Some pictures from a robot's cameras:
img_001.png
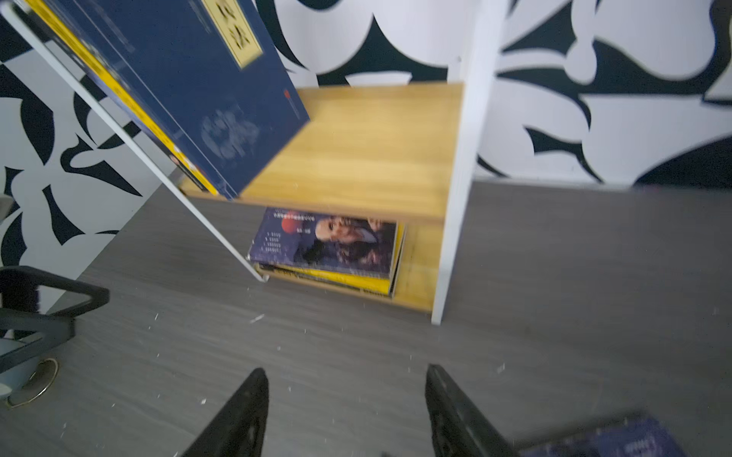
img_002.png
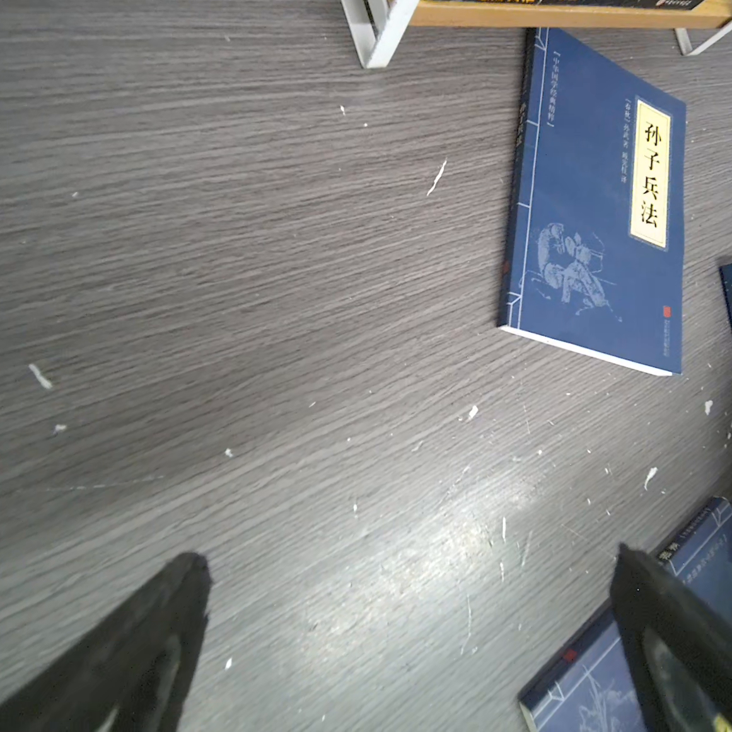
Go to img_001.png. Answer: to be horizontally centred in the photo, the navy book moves right.
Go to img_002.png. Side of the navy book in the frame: right.
